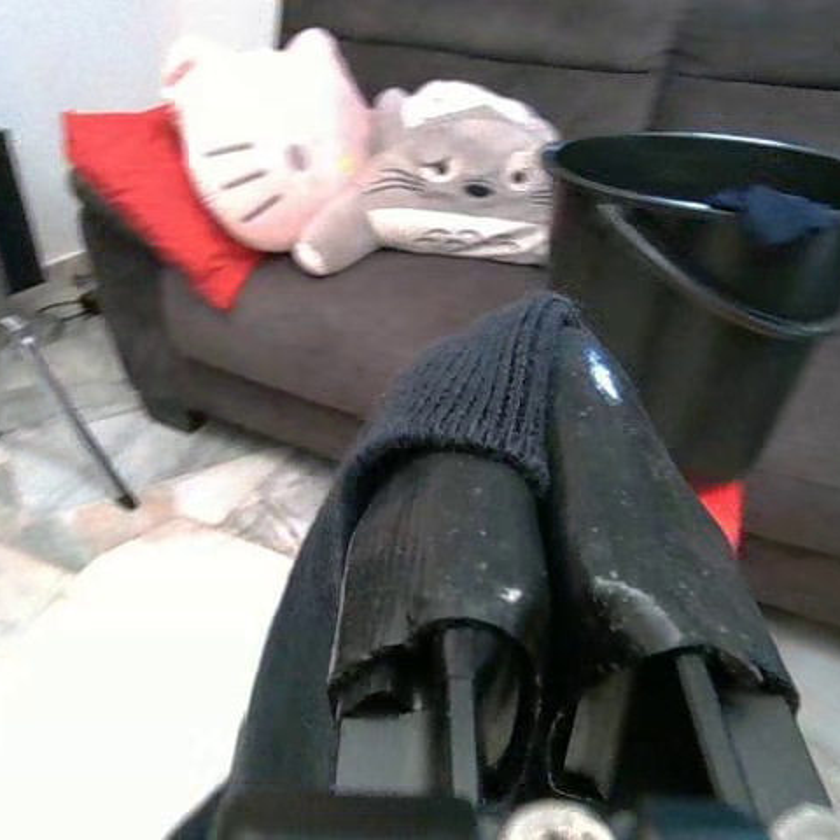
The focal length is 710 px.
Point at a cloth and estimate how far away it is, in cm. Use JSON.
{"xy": [116, 153], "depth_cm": 109.1}
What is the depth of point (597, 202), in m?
0.602
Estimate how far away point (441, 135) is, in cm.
111.1
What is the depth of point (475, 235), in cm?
112.3
